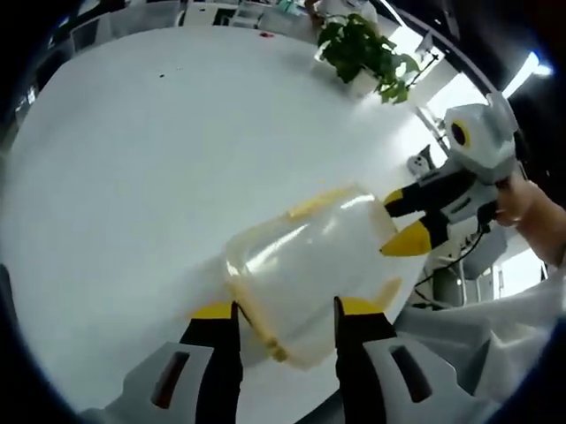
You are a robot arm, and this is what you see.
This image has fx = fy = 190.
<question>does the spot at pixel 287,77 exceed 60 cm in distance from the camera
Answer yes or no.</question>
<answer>No</answer>
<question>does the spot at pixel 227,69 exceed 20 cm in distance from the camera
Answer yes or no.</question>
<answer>Yes</answer>
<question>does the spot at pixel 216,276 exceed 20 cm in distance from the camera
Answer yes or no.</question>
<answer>No</answer>
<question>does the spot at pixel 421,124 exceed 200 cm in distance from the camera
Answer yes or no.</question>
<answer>No</answer>
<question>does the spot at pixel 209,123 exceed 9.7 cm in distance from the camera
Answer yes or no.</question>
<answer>Yes</answer>
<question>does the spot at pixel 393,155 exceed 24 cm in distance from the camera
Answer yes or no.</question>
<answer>Yes</answer>
